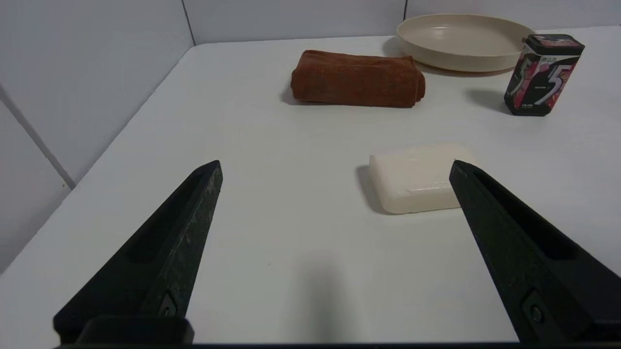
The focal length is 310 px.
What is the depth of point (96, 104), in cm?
34.0
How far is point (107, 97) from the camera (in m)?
0.358
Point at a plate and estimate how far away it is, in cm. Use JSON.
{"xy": [463, 40], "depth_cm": 52.5}
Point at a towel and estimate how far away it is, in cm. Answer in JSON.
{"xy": [357, 79], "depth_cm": 37.5}
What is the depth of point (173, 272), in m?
0.078
